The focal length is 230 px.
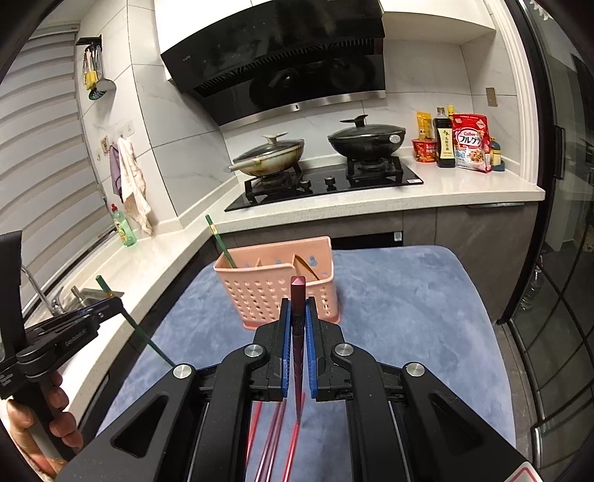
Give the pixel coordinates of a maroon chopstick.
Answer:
[297, 293]

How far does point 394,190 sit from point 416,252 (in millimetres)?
272

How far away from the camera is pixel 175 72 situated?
0.67 metres

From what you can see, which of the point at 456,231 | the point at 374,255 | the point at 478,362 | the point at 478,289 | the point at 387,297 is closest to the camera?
the point at 478,362

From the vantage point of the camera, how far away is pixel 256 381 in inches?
2.57

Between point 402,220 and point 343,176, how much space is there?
340 millimetres

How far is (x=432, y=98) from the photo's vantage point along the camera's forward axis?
33.54 inches

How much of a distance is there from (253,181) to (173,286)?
634mm

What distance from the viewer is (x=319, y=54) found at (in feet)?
2.31

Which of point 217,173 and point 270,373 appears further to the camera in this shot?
point 217,173

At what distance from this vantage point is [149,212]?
771 mm

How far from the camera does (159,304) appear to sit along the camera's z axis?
543 mm

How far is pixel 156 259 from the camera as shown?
0.67 m

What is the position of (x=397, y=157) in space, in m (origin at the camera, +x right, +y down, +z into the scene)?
(0.379, -0.352, 0.777)

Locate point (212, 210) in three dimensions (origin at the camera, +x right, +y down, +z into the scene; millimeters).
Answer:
(-379, -172, 957)

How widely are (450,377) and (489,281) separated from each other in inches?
30.54

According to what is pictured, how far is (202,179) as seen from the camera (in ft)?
3.24

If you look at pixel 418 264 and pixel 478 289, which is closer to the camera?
pixel 418 264
